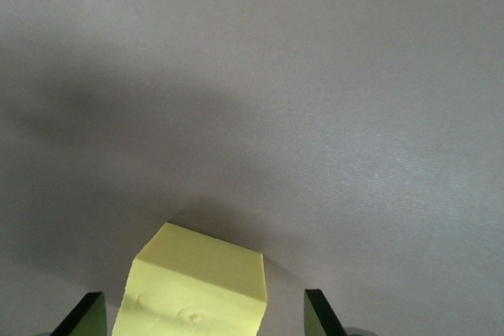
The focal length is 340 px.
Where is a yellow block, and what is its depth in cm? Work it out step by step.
Pixel: (193, 306)
Edges: (123, 296), (255, 334)
Apparent size = √((255 - 123)² + (334 - 296)²) = 137 px
Actual size ≈ 5.9 cm
Depth = focal length · actual size / apparent size = 340 · 5.9 / 137 = 14.6 cm
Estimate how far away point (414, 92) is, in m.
0.187
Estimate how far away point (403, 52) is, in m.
0.185
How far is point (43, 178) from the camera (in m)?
0.206
